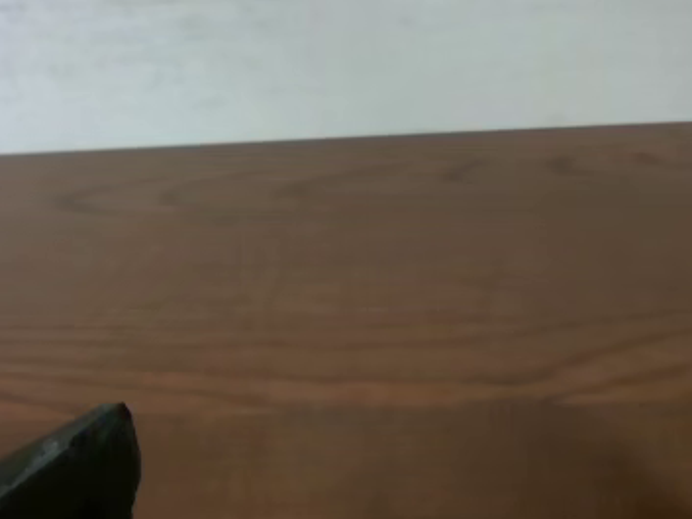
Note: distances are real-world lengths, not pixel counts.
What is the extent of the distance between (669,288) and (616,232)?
6.8cm

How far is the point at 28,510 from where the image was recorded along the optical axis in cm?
8.0

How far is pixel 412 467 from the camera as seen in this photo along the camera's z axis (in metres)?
0.292

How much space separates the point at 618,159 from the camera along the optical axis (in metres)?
0.504

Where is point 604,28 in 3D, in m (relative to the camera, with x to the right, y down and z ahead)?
(0.226, -0.203, 0.519)

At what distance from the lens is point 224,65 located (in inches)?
23.22

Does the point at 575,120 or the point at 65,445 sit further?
the point at 575,120

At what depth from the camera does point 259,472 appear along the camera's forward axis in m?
0.304

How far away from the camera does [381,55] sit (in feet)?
1.845

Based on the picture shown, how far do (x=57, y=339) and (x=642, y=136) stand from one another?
48.1 centimetres

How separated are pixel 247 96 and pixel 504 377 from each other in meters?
0.390

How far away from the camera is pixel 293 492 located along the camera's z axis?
29.2 cm

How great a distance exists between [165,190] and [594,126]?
389mm

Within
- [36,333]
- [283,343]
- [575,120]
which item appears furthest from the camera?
[575,120]

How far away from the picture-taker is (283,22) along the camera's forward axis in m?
0.559

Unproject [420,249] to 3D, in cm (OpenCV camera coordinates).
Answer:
(5.2, -0.7, 43.3)

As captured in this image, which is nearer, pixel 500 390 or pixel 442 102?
pixel 500 390

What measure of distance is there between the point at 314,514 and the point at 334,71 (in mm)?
407

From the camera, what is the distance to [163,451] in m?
0.323

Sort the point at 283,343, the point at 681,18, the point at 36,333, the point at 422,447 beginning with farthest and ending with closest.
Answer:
1. the point at 681,18
2. the point at 36,333
3. the point at 283,343
4. the point at 422,447

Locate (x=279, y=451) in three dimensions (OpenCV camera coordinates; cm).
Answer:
(-3.0, 9.0, 31.2)

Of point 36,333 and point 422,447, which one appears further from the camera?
point 36,333

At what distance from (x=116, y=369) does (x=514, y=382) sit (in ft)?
0.716
